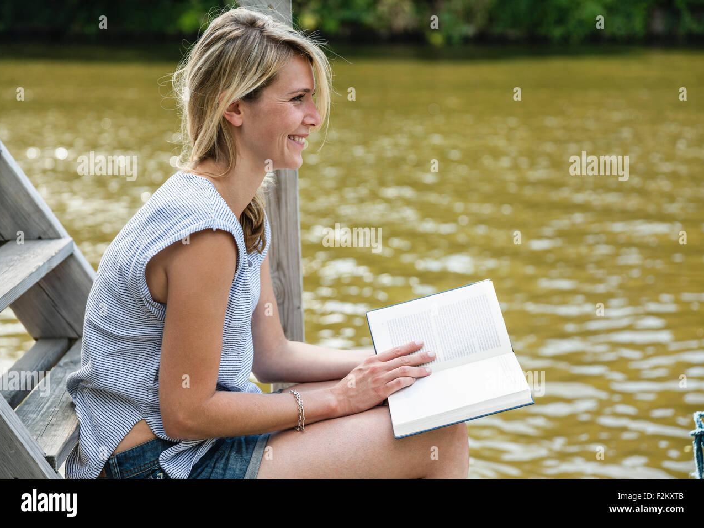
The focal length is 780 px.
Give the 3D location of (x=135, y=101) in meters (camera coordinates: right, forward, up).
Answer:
(-3.83, 13.83, 2.87)

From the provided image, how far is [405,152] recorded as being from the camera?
10375 mm

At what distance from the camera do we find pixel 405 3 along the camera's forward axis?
2587 cm

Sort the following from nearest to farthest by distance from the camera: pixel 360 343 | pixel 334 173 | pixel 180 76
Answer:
pixel 180 76, pixel 360 343, pixel 334 173

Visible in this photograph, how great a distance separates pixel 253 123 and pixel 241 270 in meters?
0.38

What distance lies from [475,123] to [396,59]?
29.5 feet

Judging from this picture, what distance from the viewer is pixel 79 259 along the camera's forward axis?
8.43ft

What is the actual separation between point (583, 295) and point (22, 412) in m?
4.36

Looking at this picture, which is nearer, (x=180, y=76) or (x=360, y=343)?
(x=180, y=76)

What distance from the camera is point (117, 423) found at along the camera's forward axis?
1.94 m

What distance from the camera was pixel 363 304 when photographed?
5539 mm

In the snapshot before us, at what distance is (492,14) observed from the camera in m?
26.7

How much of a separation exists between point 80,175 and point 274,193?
22.3 feet

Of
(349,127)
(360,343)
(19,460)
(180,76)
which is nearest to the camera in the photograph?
(19,460)

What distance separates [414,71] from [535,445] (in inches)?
596

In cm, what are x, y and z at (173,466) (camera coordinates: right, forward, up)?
(-44, 192, -50)

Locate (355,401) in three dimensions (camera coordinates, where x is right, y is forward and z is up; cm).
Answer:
(1, 207, -37)

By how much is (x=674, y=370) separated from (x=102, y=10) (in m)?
26.9

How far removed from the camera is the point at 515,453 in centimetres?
380

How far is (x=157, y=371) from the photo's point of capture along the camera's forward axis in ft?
6.31

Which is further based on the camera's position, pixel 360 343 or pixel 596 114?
pixel 596 114

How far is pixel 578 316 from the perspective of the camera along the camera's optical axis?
530cm

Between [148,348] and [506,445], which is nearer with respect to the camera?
[148,348]
